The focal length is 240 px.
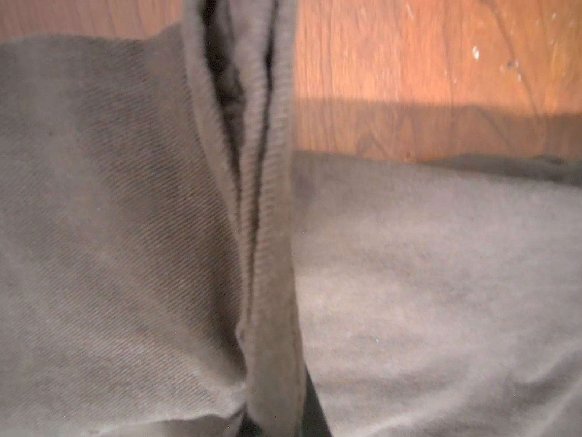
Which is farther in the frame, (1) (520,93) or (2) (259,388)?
(1) (520,93)

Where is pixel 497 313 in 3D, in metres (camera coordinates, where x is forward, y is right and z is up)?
(0.139, 0.116, -0.050)

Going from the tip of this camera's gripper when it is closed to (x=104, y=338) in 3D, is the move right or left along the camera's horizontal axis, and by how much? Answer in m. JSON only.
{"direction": "left", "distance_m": 0.070}

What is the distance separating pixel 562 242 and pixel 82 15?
0.276 metres

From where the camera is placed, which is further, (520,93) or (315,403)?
(520,93)

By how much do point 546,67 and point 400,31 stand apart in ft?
0.300

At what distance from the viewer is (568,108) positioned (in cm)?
15.4

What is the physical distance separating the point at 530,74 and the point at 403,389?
18.7 cm

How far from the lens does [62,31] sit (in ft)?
0.383

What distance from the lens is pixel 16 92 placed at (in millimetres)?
96

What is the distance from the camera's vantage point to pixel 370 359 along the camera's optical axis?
0.135 meters

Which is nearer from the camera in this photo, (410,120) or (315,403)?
(315,403)

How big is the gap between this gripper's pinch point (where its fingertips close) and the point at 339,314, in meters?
0.045

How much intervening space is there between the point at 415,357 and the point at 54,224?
7.26 inches

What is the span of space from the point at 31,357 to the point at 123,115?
9.6 centimetres

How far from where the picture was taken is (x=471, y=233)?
0.462ft

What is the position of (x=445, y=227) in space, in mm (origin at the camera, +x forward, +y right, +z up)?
(140, 87, -5)

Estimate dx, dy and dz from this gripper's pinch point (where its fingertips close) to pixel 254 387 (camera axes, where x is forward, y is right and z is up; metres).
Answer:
(-0.022, -0.009, 0.005)

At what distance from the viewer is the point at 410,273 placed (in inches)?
5.24

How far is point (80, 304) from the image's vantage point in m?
0.093

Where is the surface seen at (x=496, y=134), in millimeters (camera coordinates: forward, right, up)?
(151, 123, 47)

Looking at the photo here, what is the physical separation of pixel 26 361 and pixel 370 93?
0.640 feet

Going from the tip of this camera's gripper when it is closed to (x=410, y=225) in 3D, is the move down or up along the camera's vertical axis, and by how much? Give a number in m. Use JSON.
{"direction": "up", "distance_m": 0.048}

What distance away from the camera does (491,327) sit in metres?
0.141

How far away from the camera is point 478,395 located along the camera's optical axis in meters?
0.152
